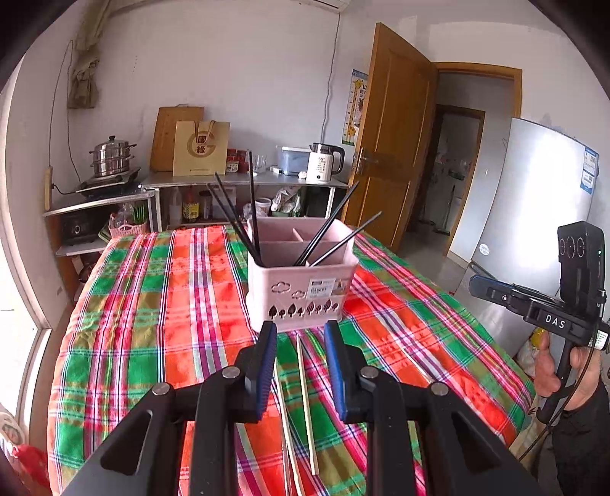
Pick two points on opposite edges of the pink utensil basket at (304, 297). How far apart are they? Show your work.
Real size ≈ 17.2 cm
Edge pixels: (301, 328), (302, 217)
Size in the image = √((302 - 301)² + (328 - 217)²) = 111 px
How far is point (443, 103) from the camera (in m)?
2.191
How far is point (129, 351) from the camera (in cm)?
24.1
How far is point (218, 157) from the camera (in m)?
1.178
